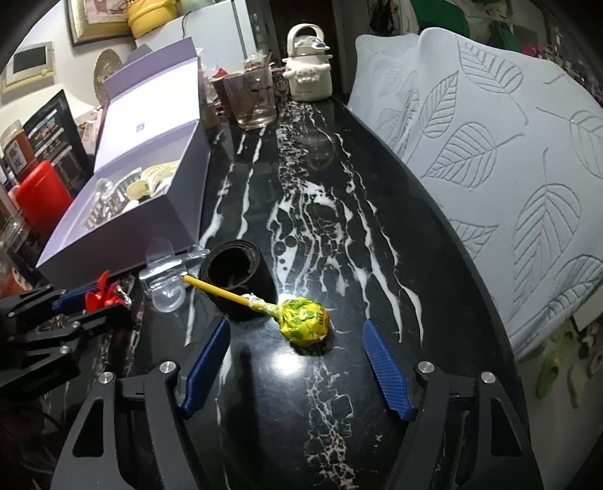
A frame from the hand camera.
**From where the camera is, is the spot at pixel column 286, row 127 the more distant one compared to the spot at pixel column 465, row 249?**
Yes

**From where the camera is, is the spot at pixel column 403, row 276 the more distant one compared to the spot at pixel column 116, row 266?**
No

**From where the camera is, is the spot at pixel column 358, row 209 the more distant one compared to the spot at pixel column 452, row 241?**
Yes

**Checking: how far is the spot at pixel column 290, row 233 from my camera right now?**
It's roughly 0.184 m from the lens.

